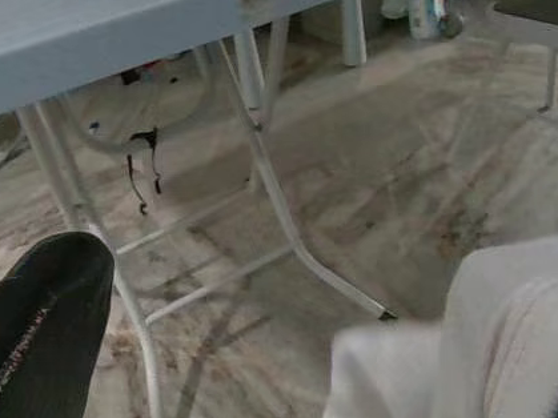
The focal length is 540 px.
(1) i need the depth for the surface at (195, 272)
Use a full sentence.
Solution: From where the picture was taken, the surface at (195, 272) is about 1.186 meters away.
(2) the surface at (189, 329) or the surface at (49, 108) nearer to camera
Use a full sentence.
Solution: Between the surface at (189, 329) and the surface at (49, 108), the one more in the foreground is the surface at (49, 108).
(3) What is the distance between the camera and the surface at (200, 348)? Use a full sentence.
Solution: Seen from the camera, the surface at (200, 348) lies at a depth of 1.029 meters.
(4) Which object lies further away from the lens, the surface at (192, 370) or the surface at (396, 238)? Use a full sentence.
Solution: Comparing the surface at (192, 370) with the surface at (396, 238), the object at greater depth is the surface at (396, 238).
(5) How far does the surface at (529, 222) sit from the surface at (195, 272)? Use a full sentence.
Solution: Measured in 3D, the distance from the surface at (195, 272) to the surface at (529, 222) is 0.740 meters.
(6) Find the distance between the surface at (49, 108) and the surface at (189, 329). Use a full sentence.
Solution: Measured point to point, the surface at (49, 108) and the surface at (189, 329) are 0.502 meters apart.
